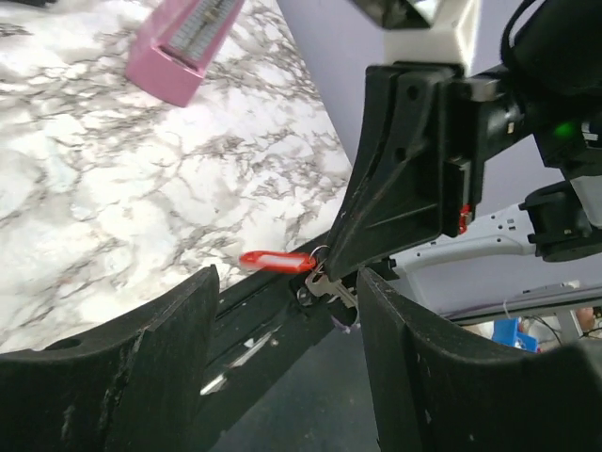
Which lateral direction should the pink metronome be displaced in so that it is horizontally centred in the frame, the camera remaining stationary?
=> right
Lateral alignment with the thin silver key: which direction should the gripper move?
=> right
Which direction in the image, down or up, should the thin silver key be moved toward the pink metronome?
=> up
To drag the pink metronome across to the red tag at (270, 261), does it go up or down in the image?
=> down
